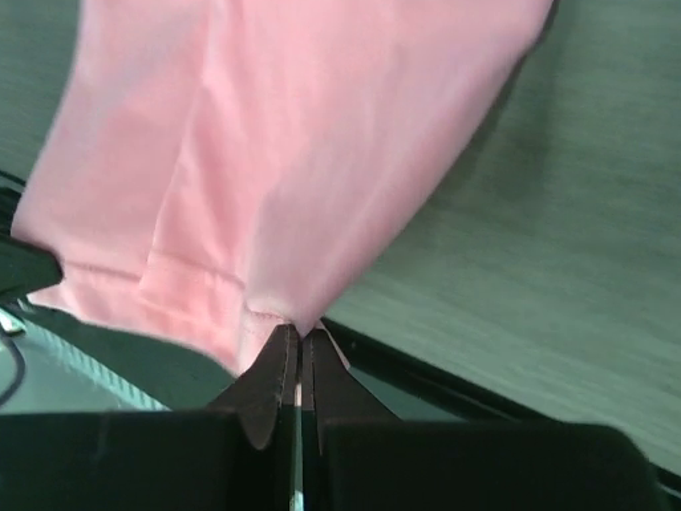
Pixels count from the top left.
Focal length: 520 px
The camera sees the spot at (x=235, y=439) at a depth of 0.039 meters.
Checking the spot at (x=44, y=43) against the spot at (x=190, y=243), the farther from the camera turns out to be the spot at (x=44, y=43).
Of the two, the spot at (x=21, y=116) and the spot at (x=608, y=86), the farther is the spot at (x=21, y=116).
The distance separating the spot at (x=235, y=439) and the spot at (x=190, y=243) is roughly 0.192 meters.
The picture puts the spot at (x=552, y=465) at a depth of 0.033 meters.
The Euclidean distance from the spot at (x=21, y=116) to the spot at (x=552, y=465) measures 0.359 meters.
